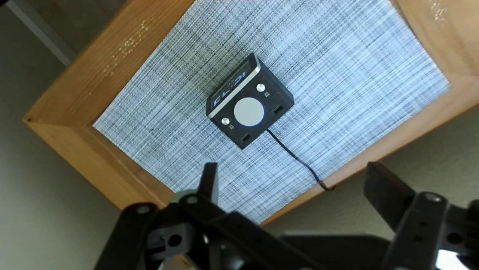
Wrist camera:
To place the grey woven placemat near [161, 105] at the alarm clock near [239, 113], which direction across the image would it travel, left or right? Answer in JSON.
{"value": "right"}
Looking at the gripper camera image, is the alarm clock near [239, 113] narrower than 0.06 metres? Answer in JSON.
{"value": false}
